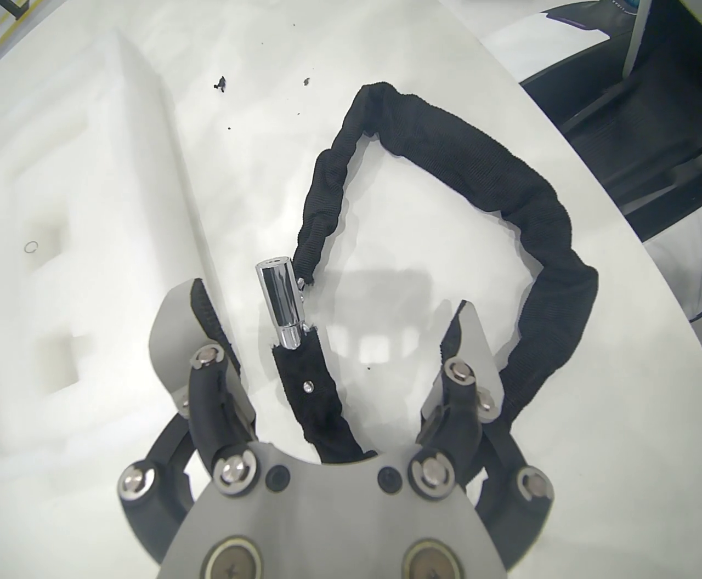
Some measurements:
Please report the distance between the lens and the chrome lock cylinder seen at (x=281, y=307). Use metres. approx. 0.136 metres
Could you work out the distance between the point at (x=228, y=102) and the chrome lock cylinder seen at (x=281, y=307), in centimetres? approx. 18.9 centimetres
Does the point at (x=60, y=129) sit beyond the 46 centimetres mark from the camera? nope
